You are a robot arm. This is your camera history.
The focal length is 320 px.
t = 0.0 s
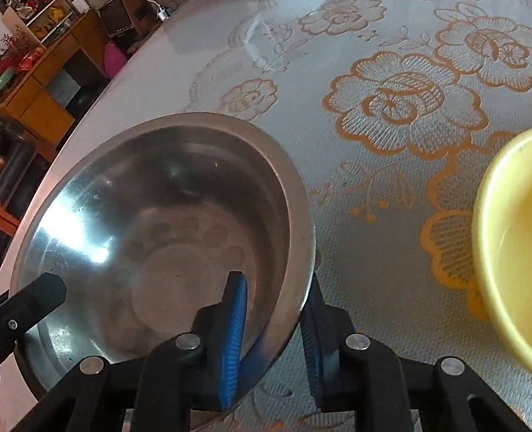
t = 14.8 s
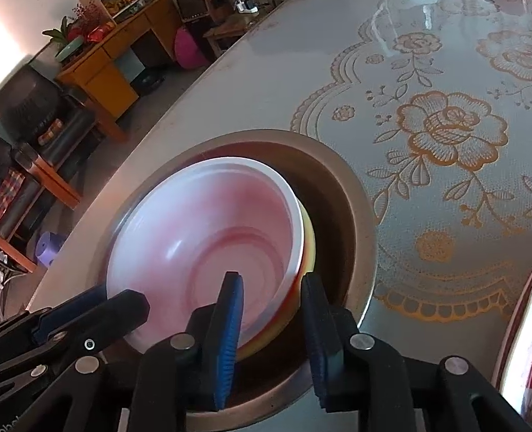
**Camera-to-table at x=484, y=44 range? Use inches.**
9 inches

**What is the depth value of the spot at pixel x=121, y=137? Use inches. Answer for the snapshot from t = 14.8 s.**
91 inches

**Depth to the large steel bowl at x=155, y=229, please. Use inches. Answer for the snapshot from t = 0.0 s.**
8 inches

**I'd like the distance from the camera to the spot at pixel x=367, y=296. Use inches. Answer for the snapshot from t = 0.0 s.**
6 inches

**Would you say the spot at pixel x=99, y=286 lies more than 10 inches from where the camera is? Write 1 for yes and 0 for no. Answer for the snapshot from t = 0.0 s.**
0

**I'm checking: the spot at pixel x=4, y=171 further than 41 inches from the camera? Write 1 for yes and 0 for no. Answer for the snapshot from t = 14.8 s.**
1

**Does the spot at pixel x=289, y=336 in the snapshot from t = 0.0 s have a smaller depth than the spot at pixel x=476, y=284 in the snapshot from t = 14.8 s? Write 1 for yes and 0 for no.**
1

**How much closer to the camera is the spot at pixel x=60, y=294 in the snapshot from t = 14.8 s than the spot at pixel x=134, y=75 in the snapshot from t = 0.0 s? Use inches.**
5 inches

